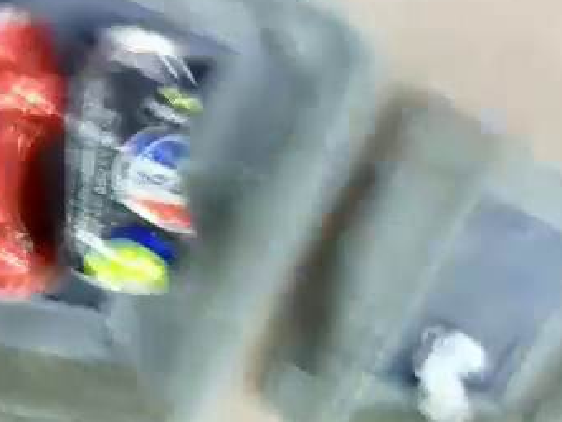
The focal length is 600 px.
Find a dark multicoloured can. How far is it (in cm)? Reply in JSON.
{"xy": [136, 101], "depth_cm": 24.1}
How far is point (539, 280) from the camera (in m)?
0.419
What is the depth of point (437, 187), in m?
0.268
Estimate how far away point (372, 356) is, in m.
0.288
